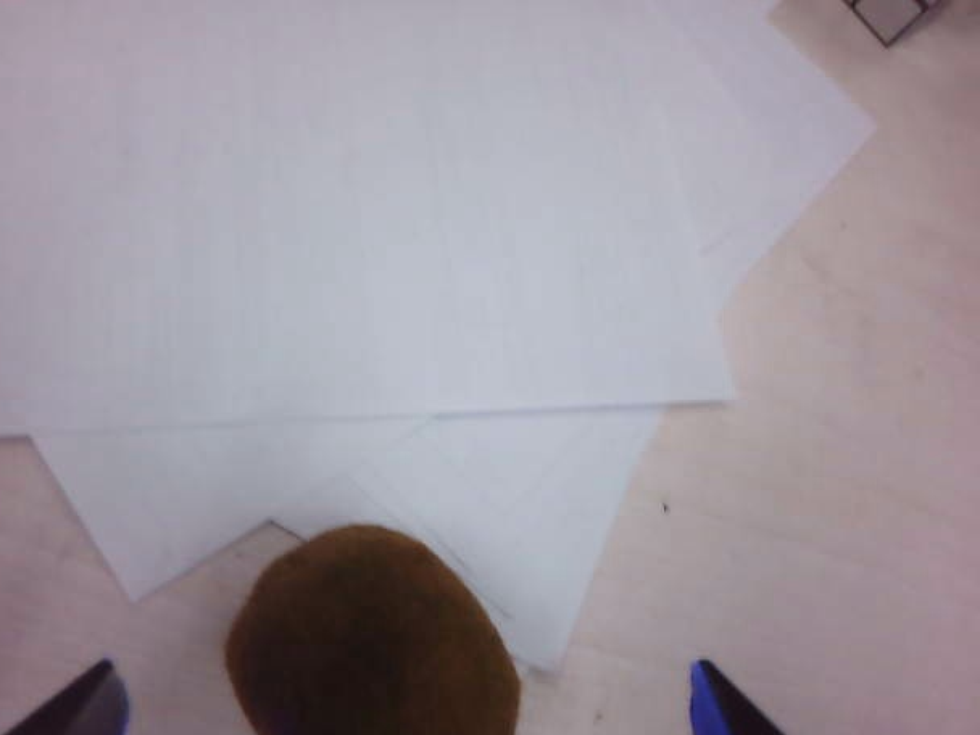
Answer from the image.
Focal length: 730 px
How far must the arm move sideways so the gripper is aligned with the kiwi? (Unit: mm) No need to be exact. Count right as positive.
-13

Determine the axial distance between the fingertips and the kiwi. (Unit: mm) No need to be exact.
40

